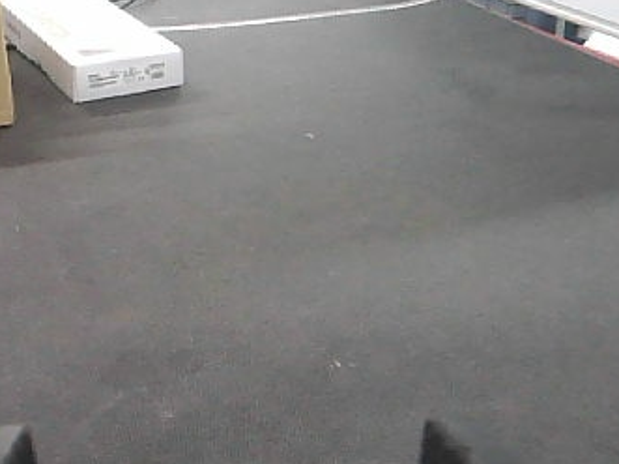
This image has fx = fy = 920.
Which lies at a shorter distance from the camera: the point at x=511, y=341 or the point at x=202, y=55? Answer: point at x=511, y=341
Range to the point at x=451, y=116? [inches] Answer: 42.0
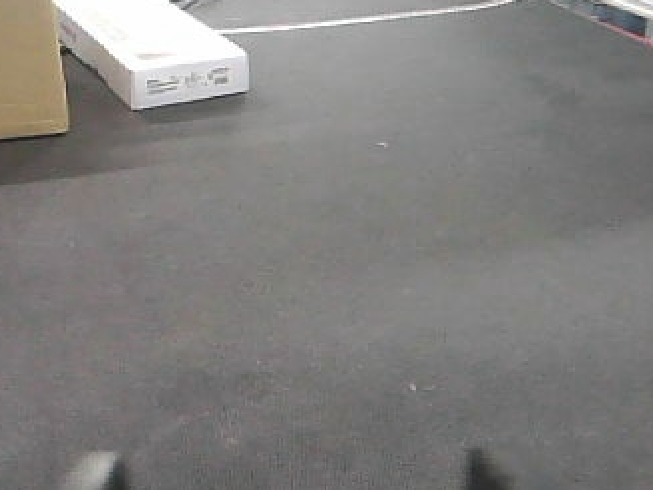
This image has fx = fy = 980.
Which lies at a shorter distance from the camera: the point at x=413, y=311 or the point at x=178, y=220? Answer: point at x=413, y=311
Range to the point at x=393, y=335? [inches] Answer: 26.6
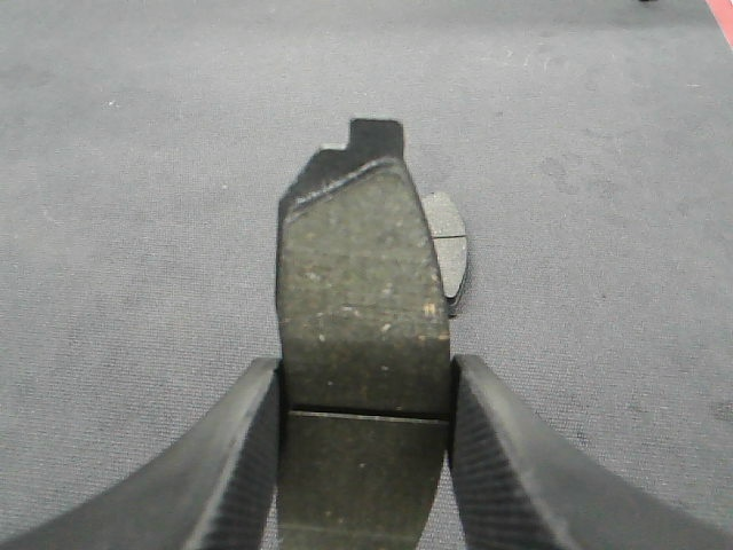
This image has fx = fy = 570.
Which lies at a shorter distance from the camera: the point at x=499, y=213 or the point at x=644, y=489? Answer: point at x=644, y=489
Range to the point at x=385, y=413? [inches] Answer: 3.6
